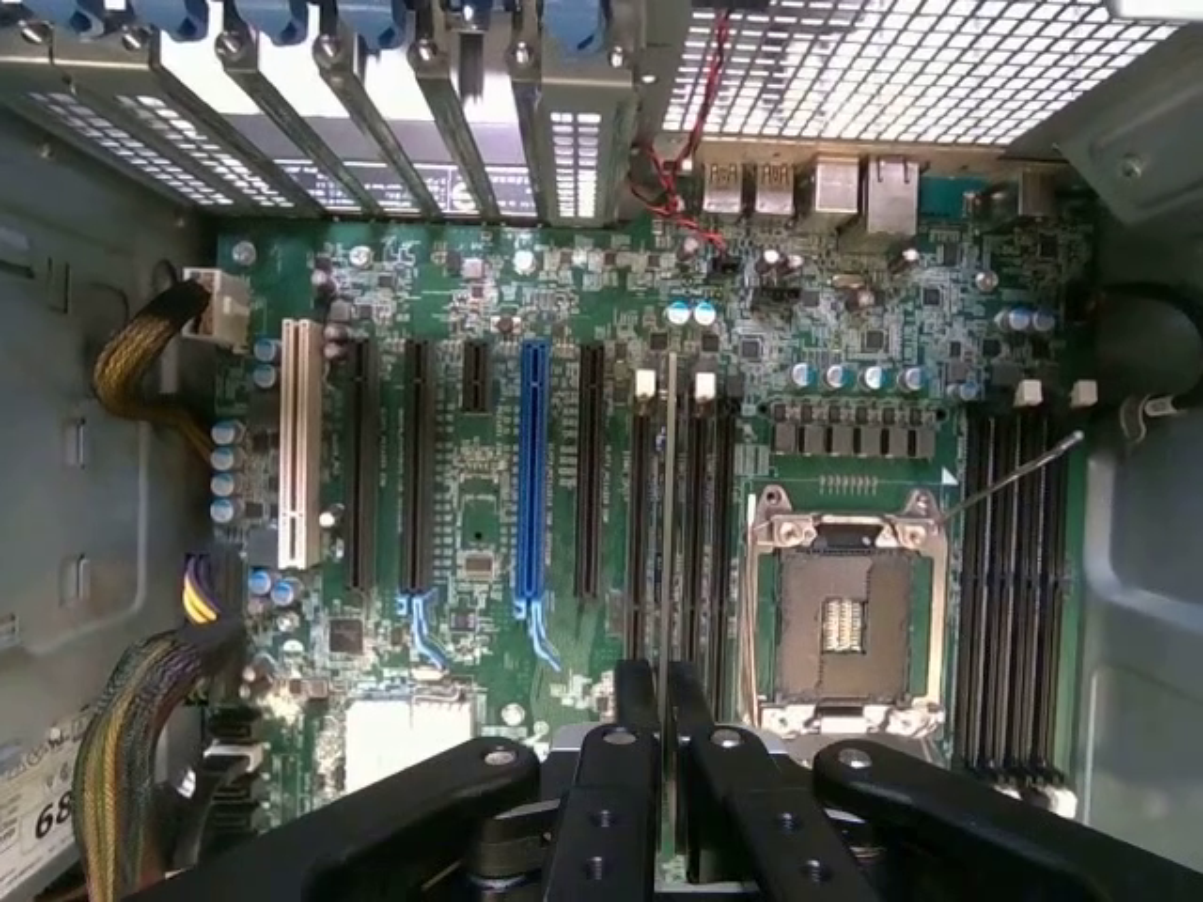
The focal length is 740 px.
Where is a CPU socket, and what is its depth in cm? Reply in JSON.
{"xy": [846, 611], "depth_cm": 27.3}
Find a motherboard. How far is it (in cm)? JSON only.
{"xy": [489, 545], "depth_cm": 27.1}
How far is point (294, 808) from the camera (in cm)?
27.1
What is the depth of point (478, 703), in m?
0.27
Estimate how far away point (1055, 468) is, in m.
0.27
